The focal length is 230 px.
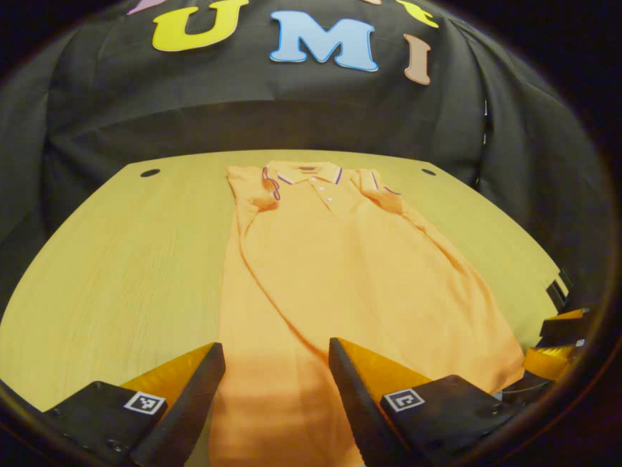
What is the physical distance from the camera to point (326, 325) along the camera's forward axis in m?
0.198

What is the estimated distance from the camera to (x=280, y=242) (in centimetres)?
29.0

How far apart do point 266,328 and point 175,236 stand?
20.6 centimetres

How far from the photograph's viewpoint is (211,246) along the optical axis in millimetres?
276

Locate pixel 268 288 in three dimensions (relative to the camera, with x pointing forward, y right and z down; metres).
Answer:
(0.227, -0.043, 0.065)

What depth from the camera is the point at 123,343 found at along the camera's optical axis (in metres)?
0.137

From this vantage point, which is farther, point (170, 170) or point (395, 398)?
point (170, 170)

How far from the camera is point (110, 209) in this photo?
0.328m

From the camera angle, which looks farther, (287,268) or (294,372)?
(287,268)

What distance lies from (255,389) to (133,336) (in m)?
0.134

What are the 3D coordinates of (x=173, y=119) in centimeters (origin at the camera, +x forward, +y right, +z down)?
(54.7, -42.1, -43.4)

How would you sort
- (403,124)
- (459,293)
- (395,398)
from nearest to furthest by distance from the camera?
1. (395,398)
2. (459,293)
3. (403,124)

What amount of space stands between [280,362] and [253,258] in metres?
0.140

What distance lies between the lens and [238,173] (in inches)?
17.53

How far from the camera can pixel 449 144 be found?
79.9 centimetres

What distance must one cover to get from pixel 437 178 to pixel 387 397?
0.762 metres

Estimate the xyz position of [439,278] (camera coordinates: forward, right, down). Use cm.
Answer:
(26.2, 17.4, 6.4)

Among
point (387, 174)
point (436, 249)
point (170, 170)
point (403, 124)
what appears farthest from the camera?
point (403, 124)

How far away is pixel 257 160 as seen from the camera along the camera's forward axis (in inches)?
23.11

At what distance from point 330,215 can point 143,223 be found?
311mm

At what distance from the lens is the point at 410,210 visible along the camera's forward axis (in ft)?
1.294

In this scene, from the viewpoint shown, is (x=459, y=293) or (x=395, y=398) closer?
(x=395, y=398)

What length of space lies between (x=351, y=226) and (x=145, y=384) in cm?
32.3
